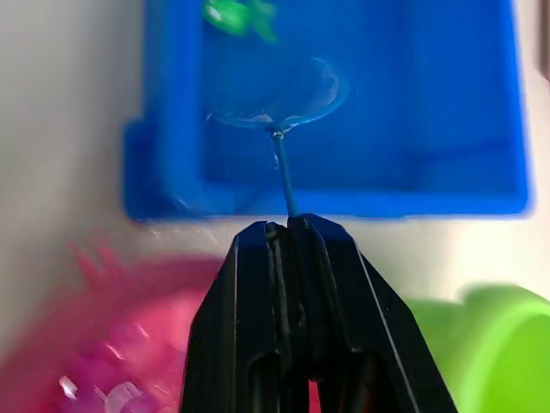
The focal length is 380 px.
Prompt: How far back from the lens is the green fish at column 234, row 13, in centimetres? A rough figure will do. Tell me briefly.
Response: The camera is 19cm from the green fish at column 234, row 13.

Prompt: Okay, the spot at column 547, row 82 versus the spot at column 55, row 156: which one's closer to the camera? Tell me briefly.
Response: The spot at column 55, row 156.

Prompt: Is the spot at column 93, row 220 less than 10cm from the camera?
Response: no

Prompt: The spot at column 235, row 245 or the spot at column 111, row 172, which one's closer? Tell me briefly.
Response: The spot at column 235, row 245, it seems.

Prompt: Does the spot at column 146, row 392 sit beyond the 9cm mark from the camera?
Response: yes

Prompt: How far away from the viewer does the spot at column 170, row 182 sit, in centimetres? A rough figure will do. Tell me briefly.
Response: Maybe 13cm.

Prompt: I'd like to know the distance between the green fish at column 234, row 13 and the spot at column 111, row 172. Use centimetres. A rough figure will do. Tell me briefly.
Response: Close to 10cm.

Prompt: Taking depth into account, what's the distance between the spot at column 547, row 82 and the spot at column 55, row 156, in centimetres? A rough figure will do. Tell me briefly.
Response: My estimate is 45cm.

